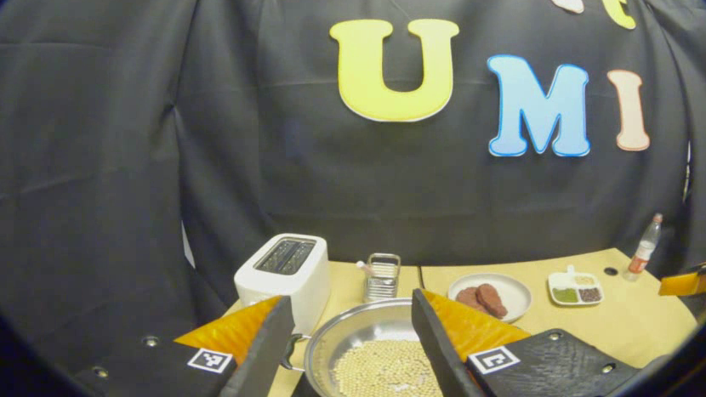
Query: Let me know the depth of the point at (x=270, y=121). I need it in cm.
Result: approximately 41.8cm
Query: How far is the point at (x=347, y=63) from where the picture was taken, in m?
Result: approximately 0.364m
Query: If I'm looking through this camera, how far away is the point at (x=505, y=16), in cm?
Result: approximately 29.9cm
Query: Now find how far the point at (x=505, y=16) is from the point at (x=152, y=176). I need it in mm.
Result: approximately 686mm
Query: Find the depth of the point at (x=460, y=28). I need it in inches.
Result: approximately 12.6in
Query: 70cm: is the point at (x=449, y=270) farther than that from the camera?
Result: no
